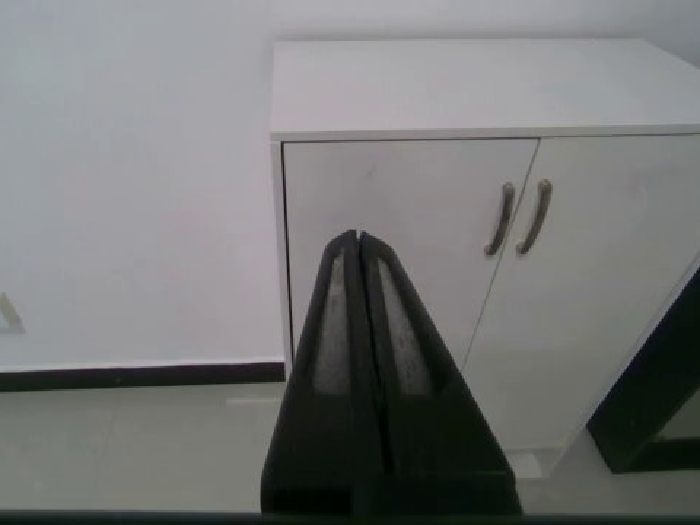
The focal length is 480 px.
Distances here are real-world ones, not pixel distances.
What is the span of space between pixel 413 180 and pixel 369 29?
1.051ft

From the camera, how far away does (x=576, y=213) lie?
0.58 m

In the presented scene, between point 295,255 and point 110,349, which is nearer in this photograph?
point 295,255

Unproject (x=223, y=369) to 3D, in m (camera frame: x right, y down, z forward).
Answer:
(-0.314, 0.266, 1.164)

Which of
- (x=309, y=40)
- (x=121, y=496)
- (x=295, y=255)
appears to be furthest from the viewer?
(x=121, y=496)

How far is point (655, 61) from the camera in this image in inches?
26.55

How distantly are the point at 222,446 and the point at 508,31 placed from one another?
1.01 meters

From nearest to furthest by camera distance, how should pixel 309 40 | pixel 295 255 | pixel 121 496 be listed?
pixel 295 255 < pixel 309 40 < pixel 121 496

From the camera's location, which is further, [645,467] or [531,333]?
[645,467]

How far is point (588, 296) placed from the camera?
686mm

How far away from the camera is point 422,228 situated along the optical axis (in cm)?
56.1

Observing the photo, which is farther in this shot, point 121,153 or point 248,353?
point 248,353

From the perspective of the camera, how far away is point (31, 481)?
100.5 cm

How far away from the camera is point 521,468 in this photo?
1.10 m

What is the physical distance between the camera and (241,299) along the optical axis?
3.364 feet

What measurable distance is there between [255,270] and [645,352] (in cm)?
78.7

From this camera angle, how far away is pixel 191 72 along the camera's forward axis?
71.2 cm

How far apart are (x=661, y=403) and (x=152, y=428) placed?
108.1 centimetres

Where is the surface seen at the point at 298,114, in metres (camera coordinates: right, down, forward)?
(-0.053, -0.150, 0.483)

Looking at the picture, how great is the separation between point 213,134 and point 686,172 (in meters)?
0.65

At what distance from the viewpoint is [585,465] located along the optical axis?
1143mm

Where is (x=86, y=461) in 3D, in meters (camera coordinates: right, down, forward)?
(-0.602, 0.455, 1.042)

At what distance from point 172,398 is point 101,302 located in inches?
12.64
